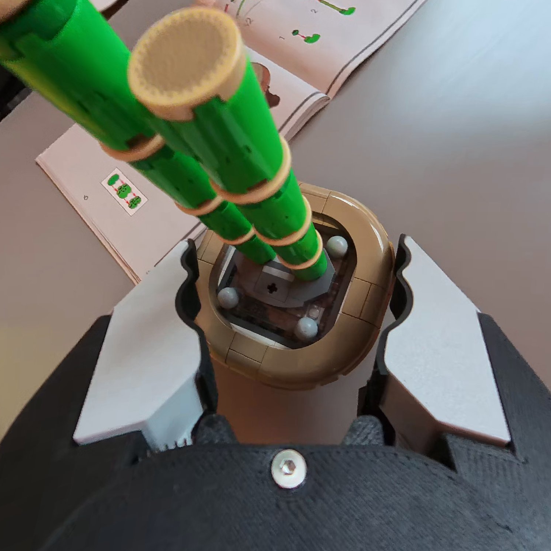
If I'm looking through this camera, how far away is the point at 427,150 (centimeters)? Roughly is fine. Roughly 18 cm.
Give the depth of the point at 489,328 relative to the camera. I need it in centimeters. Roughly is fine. Roughly 8 cm from the viewpoint.
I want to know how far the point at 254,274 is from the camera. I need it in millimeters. Maybe 136 mm.
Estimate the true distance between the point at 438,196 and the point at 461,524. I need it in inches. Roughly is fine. About 7 in, straight-line.
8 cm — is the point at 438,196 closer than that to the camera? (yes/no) No.
